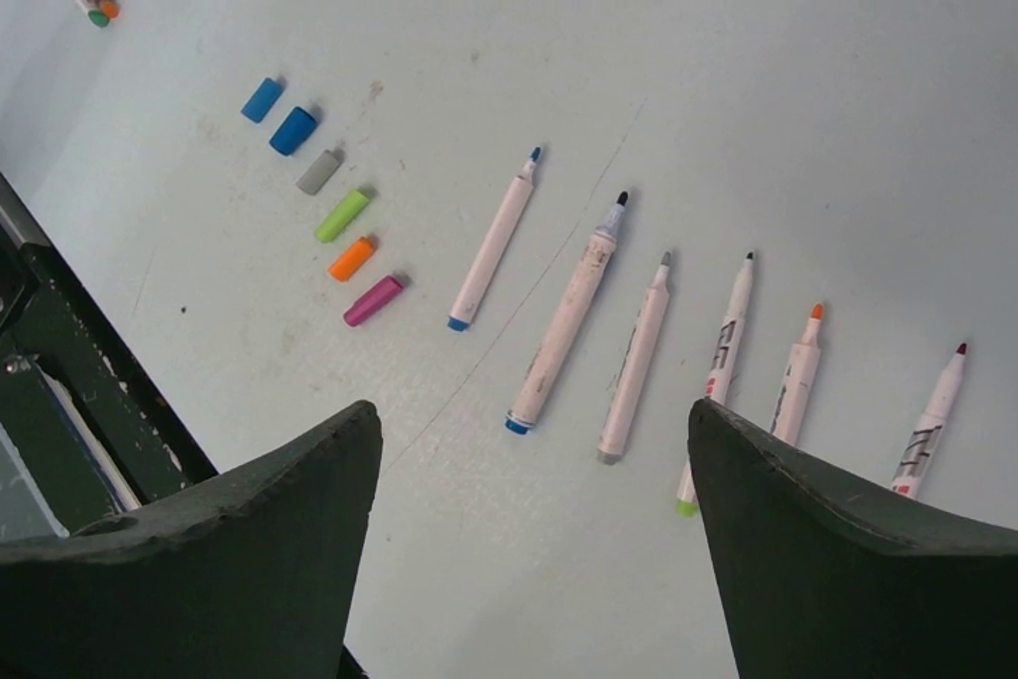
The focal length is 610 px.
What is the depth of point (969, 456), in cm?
26.1
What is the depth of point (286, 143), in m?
0.399
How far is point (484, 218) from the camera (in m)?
0.354
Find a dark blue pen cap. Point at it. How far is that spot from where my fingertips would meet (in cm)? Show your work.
Where the fingertips would meet: pixel (532, 413), depth ~ 14.9 cm
Dark blue pen cap: pixel (294, 130), depth ~ 39.6 cm
Forward = object depth - fingertip depth = 39.6 - 14.9 = 24.7 cm
Right of the fingertips ~ -15.7 cm
Down from the fingertips ~ -15.5 cm
Total distance = sqrt(forward**2 + right**2 + down**2) = sqrt(24.7**2 + (-15.7)**2 + (-15.5)**2) = 33.1 cm
